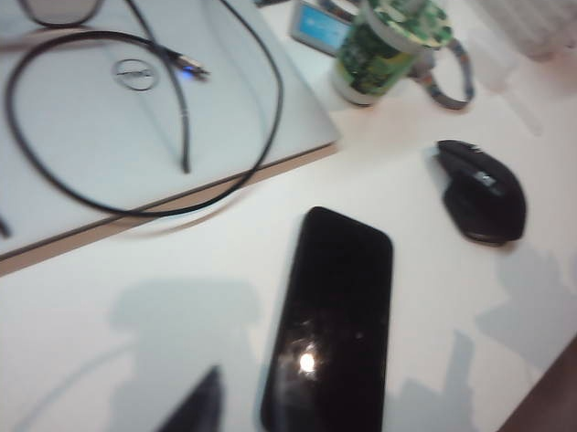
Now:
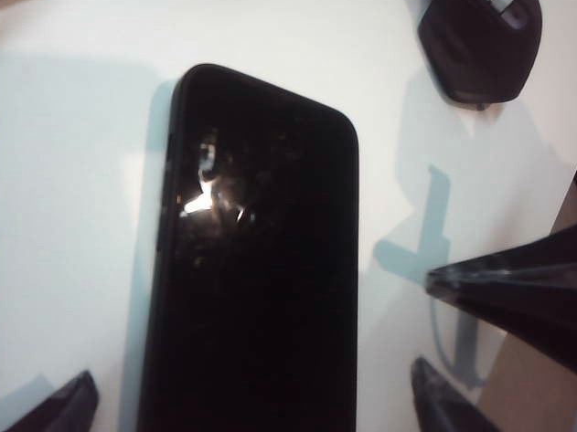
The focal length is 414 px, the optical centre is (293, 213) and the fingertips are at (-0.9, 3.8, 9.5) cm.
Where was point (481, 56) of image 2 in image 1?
[484, 211]
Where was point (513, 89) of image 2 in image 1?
[515, 232]
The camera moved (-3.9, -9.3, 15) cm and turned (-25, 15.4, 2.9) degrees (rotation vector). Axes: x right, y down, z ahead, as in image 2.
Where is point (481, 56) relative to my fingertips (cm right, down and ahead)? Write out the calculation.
Same point in image 1: (484, 211)
Lens distortion: small
Without the rotation = (484, 211) rotated by (25, -15.4, -2.9) degrees = (367, 18)
Shift in x = 367 - 481 = -114 px
Pixels from centre = 367 - 293 = 74 px
Depth = (focal length * move right - pixels from centre * move ahead) / shift = (414 * (-3.9) - 74 * 15) / (-114) = (-1614.6 - 1110) / (-114) = -2724.6 / (-114) = 23.9 cm
Right of the camera = (x - centre x) * depth / focal length = (481 - 293) * 23.9 / 414 = 10.9 cm
Down from the camera = (y - centre y) * depth / focal length = (56 - 213) * 23.9 / 414 = -9.1 cm
Offset = (right, down, depth) - fingertips = (10.9, -9.1, 23.9) - (-0.9, 3.8, 9.5) = (11.8, -12.9, 14.4) cm
Is that point where the fingertips would close? no
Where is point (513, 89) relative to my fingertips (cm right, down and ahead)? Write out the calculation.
Same point in image 1: (515, 232)
Lens distortion: small
Without the rotation = (515, 232) rotated by (25, -15.4, -2.9) degrees = (393, 41)
Shift in x = 393 - 513 = -120 px
Pixels from centre = 393 - 293 = 100 px
Depth = (focal length * move right - pixels from centre * move ahead) / shift = (414 * (-3.9) - 100 * 15) / (-120) = (-1614.6 - 1500) / (-120) = -3114.6 / (-120) = 26.0 cm
Right of the camera = (x - centre x) * depth / focal length = (513 - 293) * 26.0 / 414 = 13.8 cm
Down from the camera = (y - centre y) * depth / focal length = (89 - 213) * 26.0 / 414 = -7.8 cm
Offset = (right, down, depth) - fingertips = (13.8, -7.8, 26.0) - (-0.9, 3.8, 9.5) = (14.7, -11.6, 16.5) cm
Is that point where the fingertips would close? no
